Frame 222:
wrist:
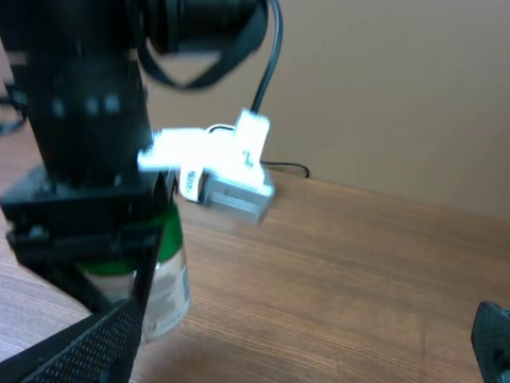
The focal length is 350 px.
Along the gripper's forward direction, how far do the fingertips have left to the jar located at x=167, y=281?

10.0 centimetres

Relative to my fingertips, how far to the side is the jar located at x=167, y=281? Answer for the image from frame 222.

8.8 centimetres left

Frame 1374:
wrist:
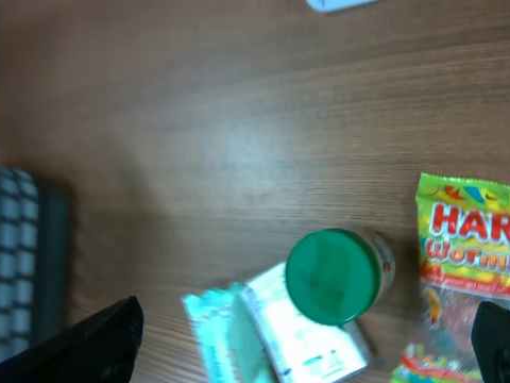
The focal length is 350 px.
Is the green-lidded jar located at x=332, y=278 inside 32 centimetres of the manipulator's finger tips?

Yes

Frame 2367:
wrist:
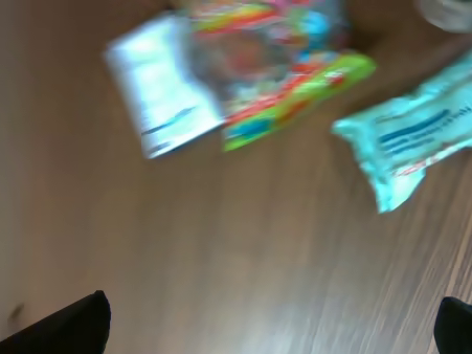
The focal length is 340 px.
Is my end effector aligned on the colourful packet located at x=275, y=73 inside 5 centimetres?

Yes

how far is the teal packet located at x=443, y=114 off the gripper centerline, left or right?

12.2 centimetres right

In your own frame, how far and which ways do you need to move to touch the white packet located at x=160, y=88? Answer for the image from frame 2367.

11.1 centimetres left, 2.2 centimetres up, 26.8 centimetres forward

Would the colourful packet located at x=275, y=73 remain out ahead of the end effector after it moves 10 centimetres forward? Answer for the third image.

Yes

